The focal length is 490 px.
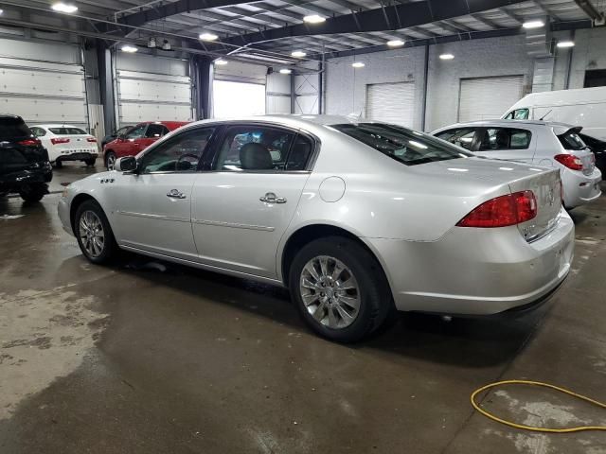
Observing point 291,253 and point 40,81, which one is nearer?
point 291,253

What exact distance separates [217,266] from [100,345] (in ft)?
3.25

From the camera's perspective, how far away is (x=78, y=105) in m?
19.2

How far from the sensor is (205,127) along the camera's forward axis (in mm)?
3928

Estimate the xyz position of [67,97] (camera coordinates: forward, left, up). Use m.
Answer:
(18.88, 9.08, 4.99)

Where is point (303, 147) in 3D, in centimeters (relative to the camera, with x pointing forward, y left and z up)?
(331, 0, 54)

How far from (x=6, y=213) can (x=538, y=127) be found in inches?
329

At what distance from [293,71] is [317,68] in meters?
1.71

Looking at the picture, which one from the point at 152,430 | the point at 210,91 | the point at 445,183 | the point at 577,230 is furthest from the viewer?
the point at 210,91

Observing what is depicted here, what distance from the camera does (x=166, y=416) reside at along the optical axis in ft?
7.82

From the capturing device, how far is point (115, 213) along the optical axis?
176 inches

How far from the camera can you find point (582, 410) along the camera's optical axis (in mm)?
2414

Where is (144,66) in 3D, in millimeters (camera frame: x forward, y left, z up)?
(21016, 6815, 6896)

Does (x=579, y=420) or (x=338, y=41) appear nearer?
(x=579, y=420)

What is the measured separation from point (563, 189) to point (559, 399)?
476 cm

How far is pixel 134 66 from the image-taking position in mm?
20688

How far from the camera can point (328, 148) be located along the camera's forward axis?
3.17m

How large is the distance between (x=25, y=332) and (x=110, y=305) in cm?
64

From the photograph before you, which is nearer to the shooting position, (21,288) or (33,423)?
(33,423)

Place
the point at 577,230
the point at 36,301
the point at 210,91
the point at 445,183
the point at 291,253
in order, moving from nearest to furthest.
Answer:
the point at 445,183, the point at 291,253, the point at 36,301, the point at 577,230, the point at 210,91

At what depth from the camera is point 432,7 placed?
13609 millimetres

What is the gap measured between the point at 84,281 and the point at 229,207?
182 centimetres

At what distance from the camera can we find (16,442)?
219 centimetres
